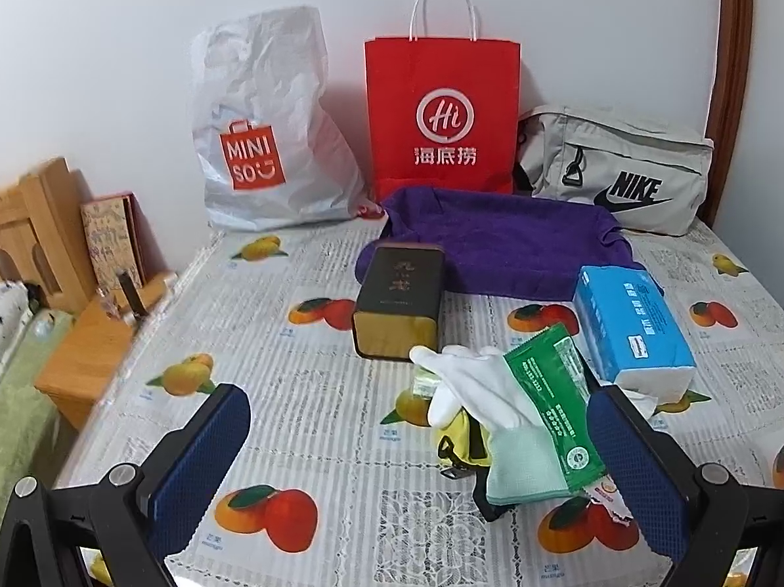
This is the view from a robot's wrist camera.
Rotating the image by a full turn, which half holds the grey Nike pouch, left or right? right
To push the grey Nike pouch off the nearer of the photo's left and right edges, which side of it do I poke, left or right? left
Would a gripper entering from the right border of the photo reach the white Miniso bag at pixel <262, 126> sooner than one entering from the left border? no
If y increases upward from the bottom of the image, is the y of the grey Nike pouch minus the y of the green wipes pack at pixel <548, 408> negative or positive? positive
